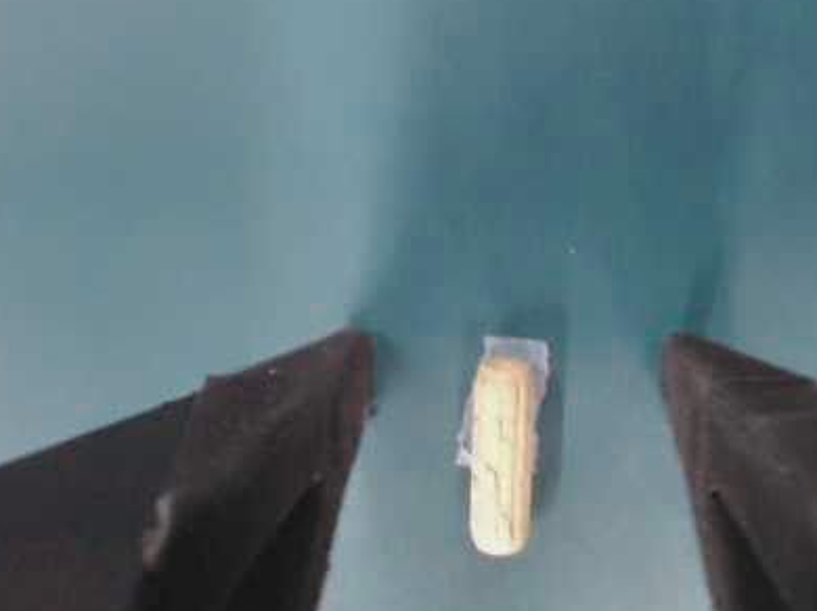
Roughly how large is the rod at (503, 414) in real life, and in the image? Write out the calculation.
Real size ≈ 3.0 cm
Opposite edges: (486, 554), (513, 338)
Apparent size = sqrt((513 - 486)^2 + (554 - 338)^2) = 218 px
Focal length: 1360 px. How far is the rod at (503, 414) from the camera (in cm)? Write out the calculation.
Distance = focal length * real size / apparent size = 1360 * 3.0 / 218 = 18.7 cm
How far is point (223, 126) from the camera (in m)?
0.180
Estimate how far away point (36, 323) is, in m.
0.187
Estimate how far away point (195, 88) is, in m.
0.178
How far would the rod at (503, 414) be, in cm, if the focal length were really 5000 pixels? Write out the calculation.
Distance = focal length * real size / apparent size = 5000 * 3.0 / 218 = 68.8 cm
